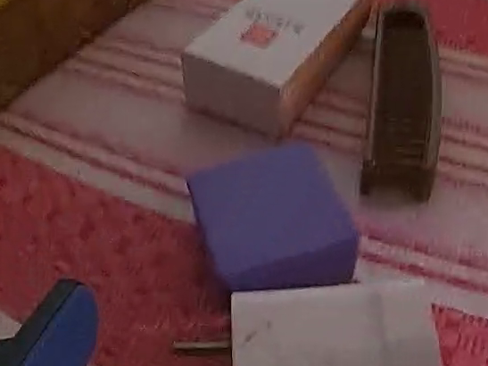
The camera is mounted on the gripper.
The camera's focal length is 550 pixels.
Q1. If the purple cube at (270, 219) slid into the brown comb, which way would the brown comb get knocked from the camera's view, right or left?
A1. right

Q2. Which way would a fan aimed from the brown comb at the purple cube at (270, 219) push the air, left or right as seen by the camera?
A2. left

